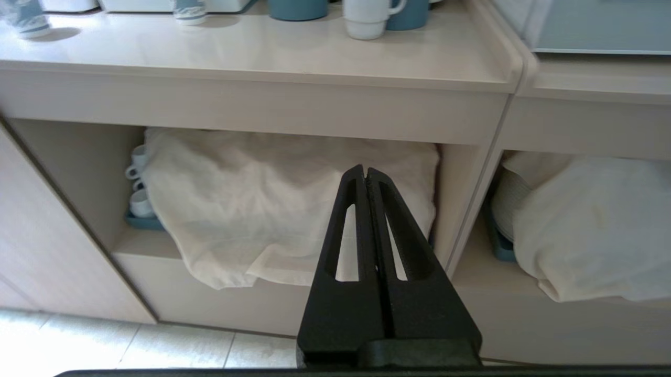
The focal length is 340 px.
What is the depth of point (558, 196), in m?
0.68
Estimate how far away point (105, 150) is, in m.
0.82
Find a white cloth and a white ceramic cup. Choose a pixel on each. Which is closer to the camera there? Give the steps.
White cloth: pixel (243, 185), depth ≈ 78.6 cm
White ceramic cup: pixel (140, 206), depth ≈ 87.6 cm
Depths: 78.6 < 87.6
Closer: white cloth
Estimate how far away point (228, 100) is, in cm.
50.9
